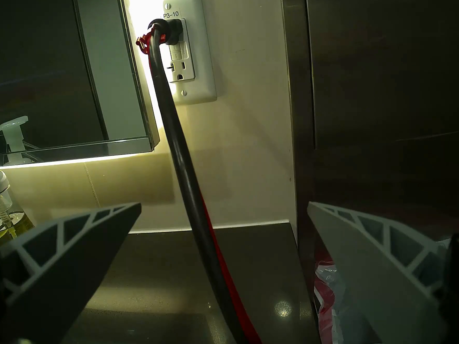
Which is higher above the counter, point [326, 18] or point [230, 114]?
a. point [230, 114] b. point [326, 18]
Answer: b
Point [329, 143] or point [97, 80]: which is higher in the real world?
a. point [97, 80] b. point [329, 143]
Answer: a
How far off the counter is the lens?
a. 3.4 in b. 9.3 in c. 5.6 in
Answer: b
